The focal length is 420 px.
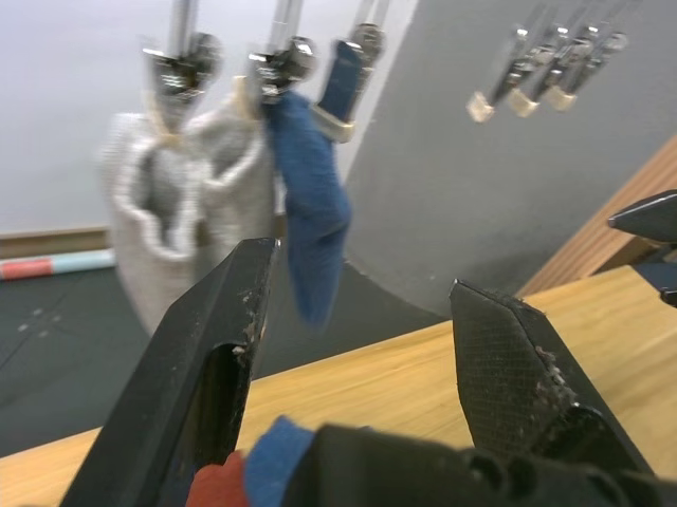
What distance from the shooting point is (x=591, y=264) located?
21.35 inches

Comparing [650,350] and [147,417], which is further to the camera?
[650,350]

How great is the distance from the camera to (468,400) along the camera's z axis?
85 millimetres

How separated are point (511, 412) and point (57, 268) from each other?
1024 mm

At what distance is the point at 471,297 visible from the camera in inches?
3.70

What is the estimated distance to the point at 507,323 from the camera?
7.8 centimetres

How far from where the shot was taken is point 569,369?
0.066 meters

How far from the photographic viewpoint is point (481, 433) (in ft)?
0.254

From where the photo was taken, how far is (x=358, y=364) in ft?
1.002

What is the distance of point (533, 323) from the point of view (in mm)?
75

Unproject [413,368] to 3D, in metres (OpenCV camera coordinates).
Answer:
(0.054, 0.084, 0.307)

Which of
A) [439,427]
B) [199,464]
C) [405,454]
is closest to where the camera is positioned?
[405,454]

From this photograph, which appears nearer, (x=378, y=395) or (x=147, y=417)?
(x=147, y=417)

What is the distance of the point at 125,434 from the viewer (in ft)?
0.171

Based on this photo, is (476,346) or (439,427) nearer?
(476,346)

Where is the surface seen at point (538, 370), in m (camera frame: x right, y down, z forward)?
(0.032, 0.019, 0.066)

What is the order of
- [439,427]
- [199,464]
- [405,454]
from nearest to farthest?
[405,454] → [199,464] → [439,427]

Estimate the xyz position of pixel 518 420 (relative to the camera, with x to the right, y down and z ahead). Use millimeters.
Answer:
(30, 27, 68)

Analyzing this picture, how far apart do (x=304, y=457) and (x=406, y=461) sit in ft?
0.036

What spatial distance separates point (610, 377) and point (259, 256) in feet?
1.155

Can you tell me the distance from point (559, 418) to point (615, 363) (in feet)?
1.131

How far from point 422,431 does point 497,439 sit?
0.715 ft

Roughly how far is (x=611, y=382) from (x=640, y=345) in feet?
0.185
